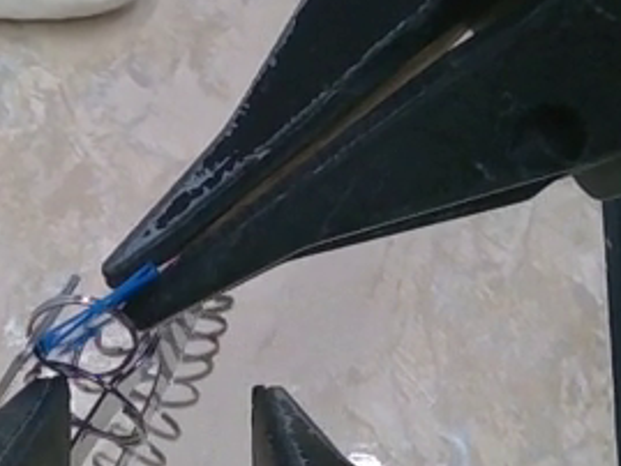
[request] Is the spot at x=278, y=411 in front of the spot at x=245, y=388, as seen from the camera?
[1] No
[2] Yes
[reply] [2]
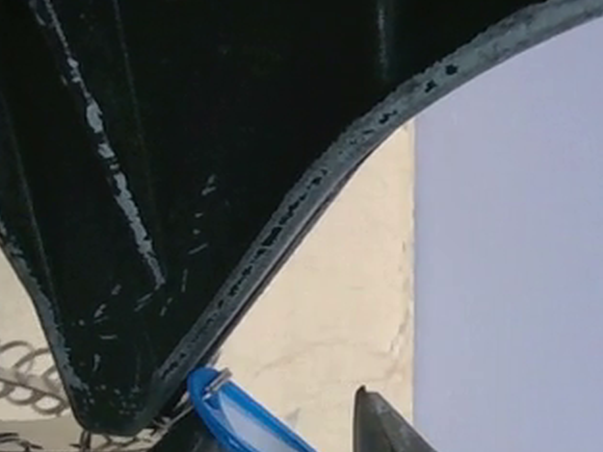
[request] Is the spot at x=559, y=75 in front of the spot at x=76, y=2, as seen from the camera?
[1] No
[2] Yes
[reply] [1]
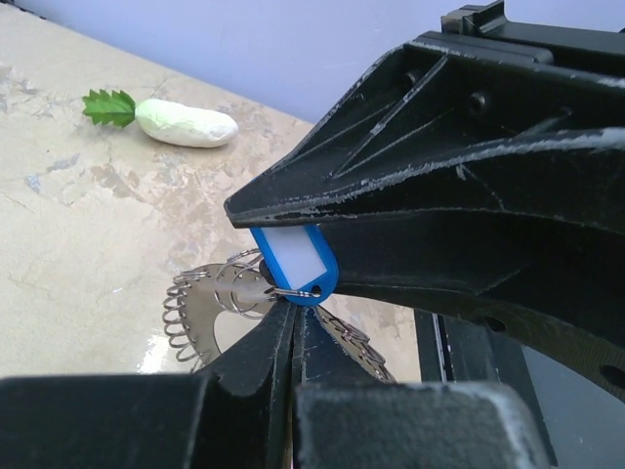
[request] Is the spot at x=294, y=199 in front of the spot at x=513, y=348, as seen from the camera?
[1] Yes
[2] No
[reply] [1]
